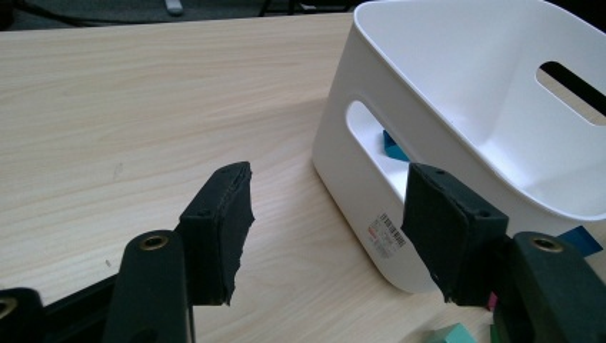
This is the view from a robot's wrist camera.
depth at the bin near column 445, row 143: 15 cm
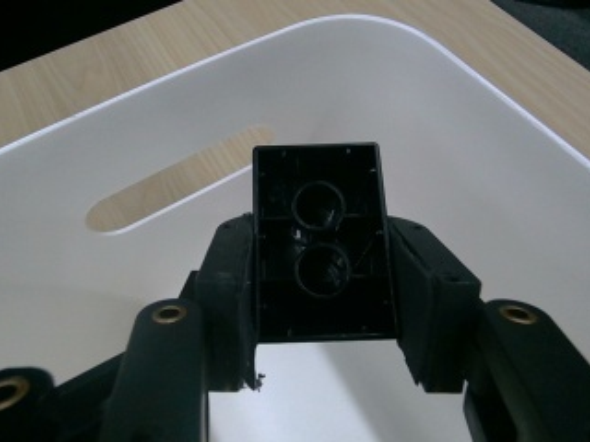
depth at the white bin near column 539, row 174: 12 cm
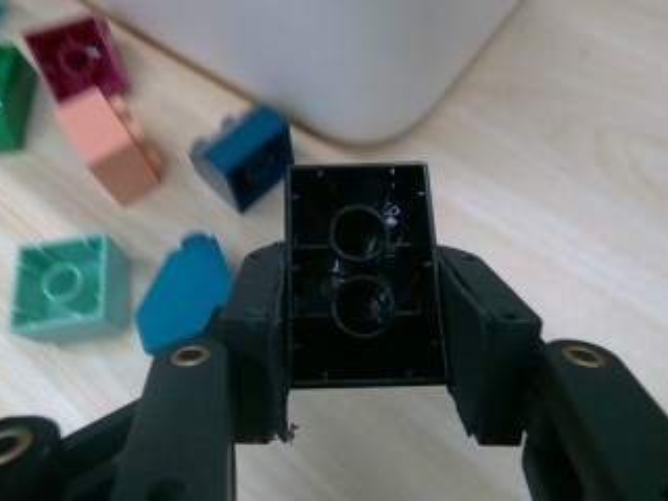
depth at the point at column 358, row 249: 10 cm
